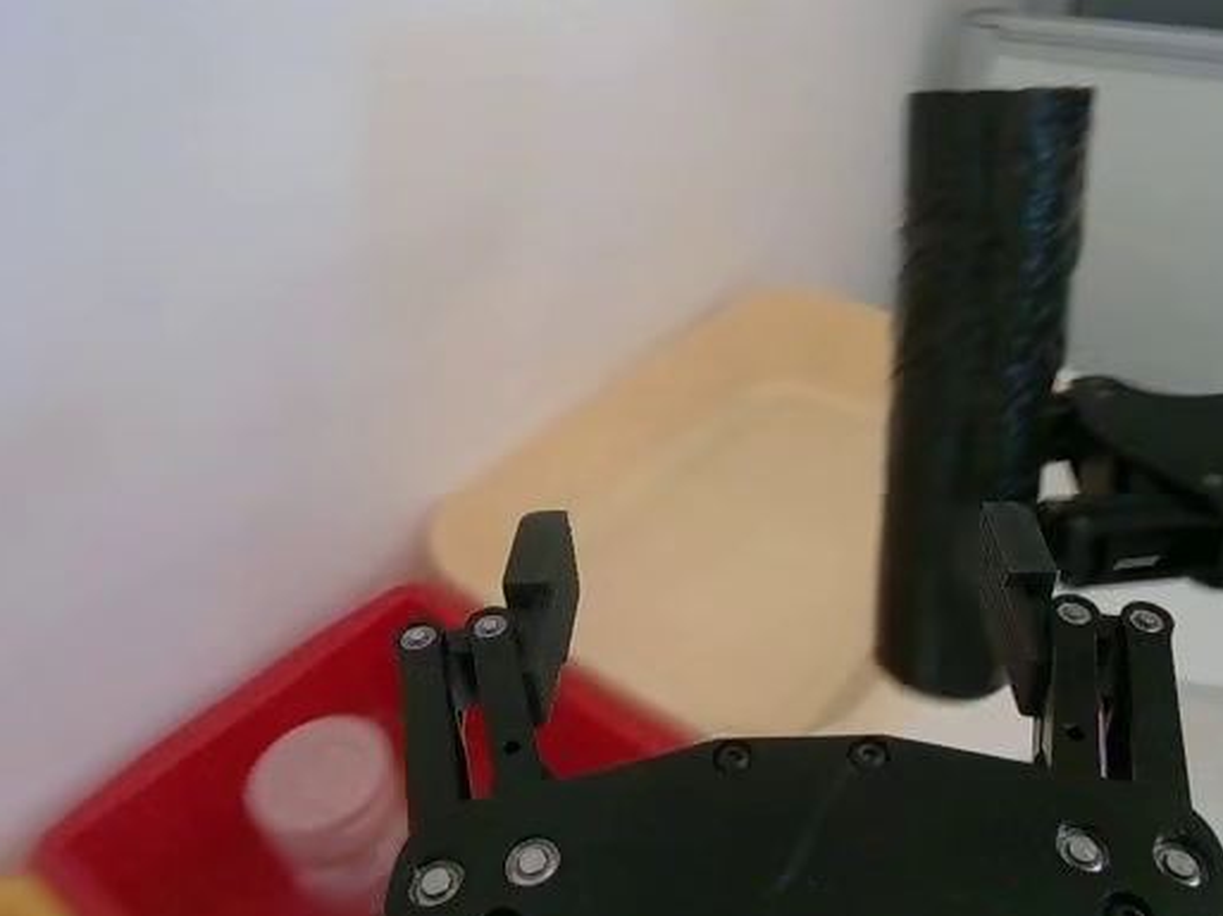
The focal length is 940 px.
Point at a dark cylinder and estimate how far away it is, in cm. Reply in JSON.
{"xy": [997, 158], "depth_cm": 22.7}
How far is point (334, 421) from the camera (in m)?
0.43
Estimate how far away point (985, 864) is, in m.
0.11
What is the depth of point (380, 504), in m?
0.47
